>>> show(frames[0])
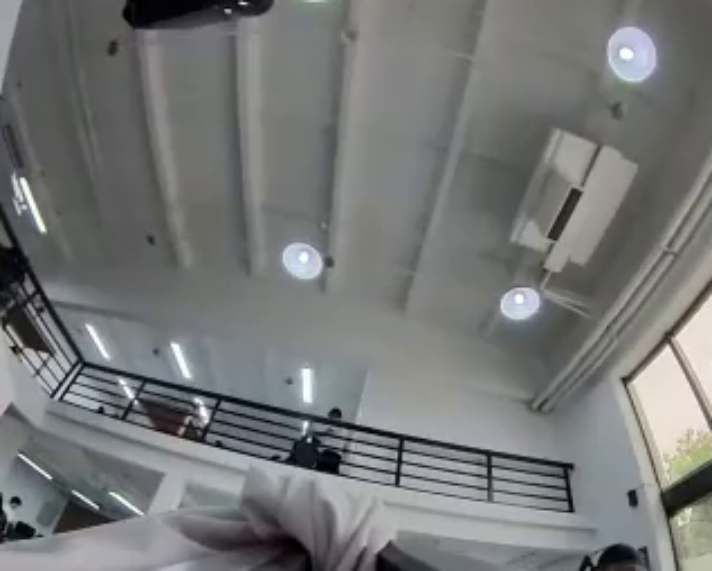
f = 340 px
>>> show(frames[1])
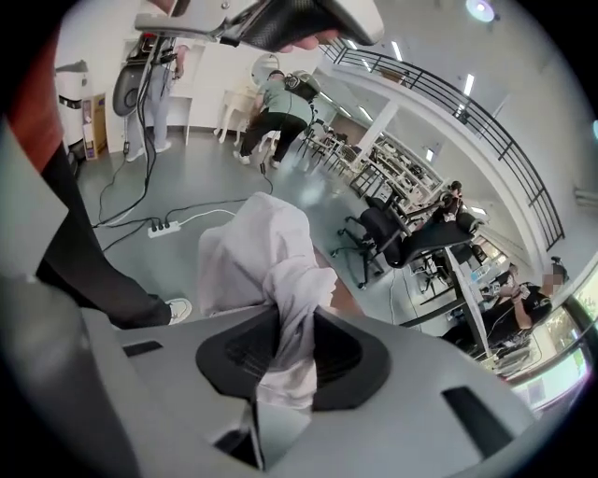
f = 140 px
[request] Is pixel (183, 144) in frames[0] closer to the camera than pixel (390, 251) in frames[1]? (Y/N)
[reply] N.
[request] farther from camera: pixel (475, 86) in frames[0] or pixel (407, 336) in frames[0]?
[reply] Pixel (407, 336) in frames[0].
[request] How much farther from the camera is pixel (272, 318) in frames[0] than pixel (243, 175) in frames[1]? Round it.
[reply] 15 feet.
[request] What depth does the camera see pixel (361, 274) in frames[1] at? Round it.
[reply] About 4 feet.
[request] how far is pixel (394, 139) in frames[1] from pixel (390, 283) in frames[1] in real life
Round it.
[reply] About 12 feet.
